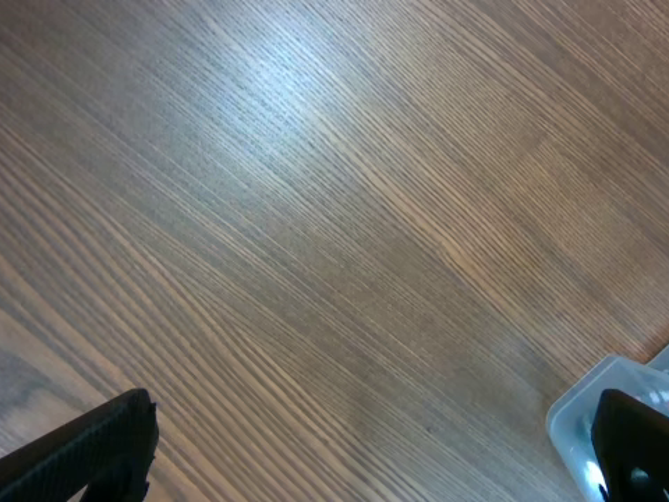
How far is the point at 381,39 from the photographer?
27.6cm

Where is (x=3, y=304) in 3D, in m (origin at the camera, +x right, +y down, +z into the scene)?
(-0.212, 0.035, 0.311)

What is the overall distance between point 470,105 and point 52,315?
29.8 cm

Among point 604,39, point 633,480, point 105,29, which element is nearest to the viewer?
point 633,480

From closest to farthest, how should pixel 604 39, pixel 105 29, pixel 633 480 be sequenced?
pixel 633 480
pixel 604 39
pixel 105 29

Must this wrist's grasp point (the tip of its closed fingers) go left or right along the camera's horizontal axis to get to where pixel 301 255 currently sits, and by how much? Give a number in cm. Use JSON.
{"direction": "left", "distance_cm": 2.9}

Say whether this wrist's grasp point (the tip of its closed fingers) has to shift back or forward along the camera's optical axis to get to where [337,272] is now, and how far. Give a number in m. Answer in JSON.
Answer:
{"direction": "forward", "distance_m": 0.194}

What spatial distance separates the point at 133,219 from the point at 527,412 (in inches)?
11.11

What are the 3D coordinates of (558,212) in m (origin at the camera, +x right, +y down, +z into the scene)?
(0.141, -0.024, 0.273)

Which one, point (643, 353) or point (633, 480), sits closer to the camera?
point (633, 480)

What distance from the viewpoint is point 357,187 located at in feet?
0.931

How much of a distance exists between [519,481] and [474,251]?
0.515ft

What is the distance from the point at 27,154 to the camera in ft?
0.991

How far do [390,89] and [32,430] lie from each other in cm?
32.1

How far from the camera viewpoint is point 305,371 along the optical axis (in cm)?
29.6

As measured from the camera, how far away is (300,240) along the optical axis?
29.0 cm

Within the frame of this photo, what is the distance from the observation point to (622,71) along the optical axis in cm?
26.2

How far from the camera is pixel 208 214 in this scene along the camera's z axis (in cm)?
29.4

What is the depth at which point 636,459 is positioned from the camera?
0.248 feet

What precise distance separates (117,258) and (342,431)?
7.17 inches

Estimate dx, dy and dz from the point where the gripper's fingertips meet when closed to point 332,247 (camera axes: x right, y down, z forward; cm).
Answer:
(-0.9, -3.6, 19.3)

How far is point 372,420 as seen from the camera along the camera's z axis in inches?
11.57

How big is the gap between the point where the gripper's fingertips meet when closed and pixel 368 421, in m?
0.214

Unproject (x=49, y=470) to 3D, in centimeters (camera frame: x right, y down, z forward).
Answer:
(-4.1, 3.2, 7.0)

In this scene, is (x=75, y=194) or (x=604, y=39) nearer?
(x=604, y=39)

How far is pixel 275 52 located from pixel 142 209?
129 millimetres
